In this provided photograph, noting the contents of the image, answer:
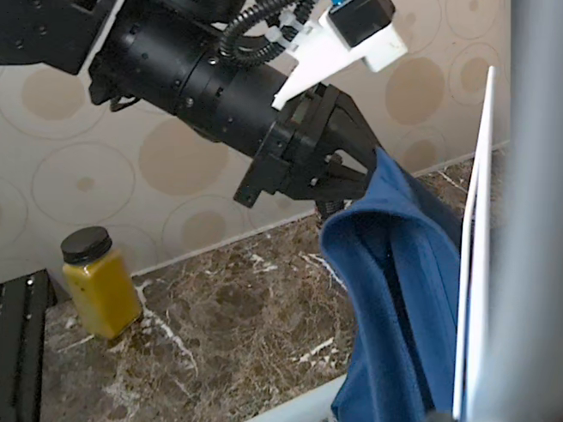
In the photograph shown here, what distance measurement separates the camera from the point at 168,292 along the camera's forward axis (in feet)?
2.529

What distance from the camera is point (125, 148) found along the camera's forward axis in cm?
80.6

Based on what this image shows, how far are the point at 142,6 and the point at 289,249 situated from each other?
0.451 metres

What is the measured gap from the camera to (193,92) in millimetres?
385

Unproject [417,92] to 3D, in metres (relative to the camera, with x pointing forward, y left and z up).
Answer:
(0.875, -0.208, 0.171)

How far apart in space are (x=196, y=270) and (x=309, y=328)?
0.187 m

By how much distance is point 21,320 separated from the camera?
783 mm

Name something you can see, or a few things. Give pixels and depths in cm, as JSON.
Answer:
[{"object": "black-lidded jar", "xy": [99, 285], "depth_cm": 69.8}]

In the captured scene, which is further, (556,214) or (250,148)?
(250,148)

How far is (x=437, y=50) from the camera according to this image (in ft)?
2.788

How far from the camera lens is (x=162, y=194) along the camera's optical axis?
0.846 m

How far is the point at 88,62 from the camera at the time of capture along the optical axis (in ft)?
1.255

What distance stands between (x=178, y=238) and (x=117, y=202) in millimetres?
92

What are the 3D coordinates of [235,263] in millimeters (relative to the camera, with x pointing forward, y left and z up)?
(786, 45, -56)

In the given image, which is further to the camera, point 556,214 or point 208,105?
point 208,105

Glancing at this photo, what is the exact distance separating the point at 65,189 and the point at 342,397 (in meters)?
0.504

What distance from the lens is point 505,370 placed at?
0.062m
